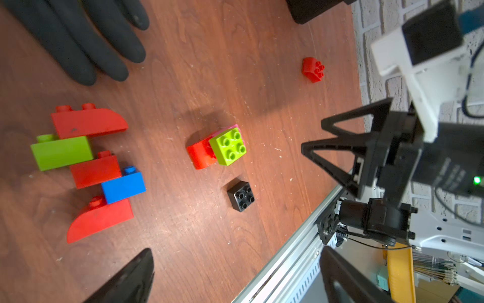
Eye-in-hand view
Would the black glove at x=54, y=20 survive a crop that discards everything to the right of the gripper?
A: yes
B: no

A: yes

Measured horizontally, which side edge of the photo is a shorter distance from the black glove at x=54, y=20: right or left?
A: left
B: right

A: left

